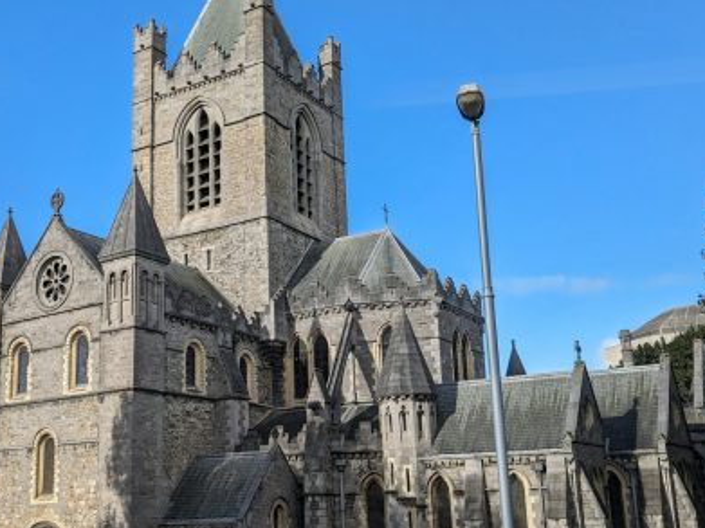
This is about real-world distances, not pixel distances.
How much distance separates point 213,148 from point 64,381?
17.6 meters

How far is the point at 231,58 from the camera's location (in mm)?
44741

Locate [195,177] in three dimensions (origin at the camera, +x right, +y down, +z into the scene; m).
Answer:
(-8.00, -4.41, 44.56)

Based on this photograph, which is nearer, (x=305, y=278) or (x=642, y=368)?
(x=642, y=368)

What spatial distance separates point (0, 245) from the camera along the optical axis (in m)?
33.9

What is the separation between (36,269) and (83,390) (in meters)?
5.39

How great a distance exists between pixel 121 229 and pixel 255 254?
1174 centimetres

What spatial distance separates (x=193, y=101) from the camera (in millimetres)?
45228

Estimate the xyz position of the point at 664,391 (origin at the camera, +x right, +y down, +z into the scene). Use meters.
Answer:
(11.25, 4.63, 31.89)

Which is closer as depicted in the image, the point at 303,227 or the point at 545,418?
the point at 545,418

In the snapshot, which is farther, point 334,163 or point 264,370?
point 334,163

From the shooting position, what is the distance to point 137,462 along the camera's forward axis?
91.0ft

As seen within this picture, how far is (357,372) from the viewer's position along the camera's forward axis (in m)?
36.3

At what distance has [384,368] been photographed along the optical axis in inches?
1276

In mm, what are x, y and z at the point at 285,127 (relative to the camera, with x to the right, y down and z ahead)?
(-3410, -6963, 44787)

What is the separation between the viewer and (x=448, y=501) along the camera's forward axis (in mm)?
30591

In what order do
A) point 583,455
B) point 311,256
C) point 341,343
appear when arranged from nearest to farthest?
1. point 583,455
2. point 341,343
3. point 311,256

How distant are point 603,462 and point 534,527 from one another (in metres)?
3.65

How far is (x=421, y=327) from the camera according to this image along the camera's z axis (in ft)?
124

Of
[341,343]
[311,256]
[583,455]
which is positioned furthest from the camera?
[311,256]

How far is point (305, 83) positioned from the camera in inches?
1863

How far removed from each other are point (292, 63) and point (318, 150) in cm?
471

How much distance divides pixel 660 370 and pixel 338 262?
1597 centimetres
